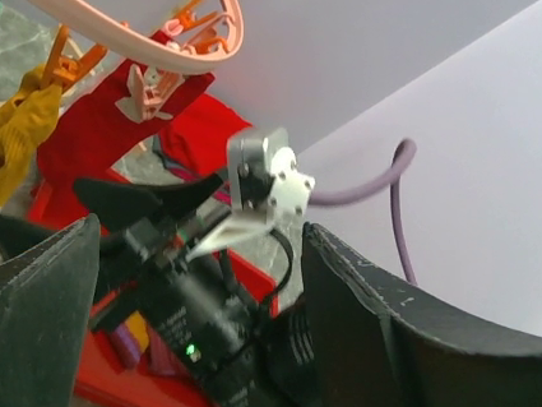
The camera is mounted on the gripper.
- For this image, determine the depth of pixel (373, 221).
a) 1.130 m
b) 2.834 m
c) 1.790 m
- a
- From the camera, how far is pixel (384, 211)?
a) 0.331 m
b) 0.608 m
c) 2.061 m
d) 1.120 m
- d
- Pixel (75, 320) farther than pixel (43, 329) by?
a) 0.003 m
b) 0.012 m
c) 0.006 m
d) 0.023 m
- d
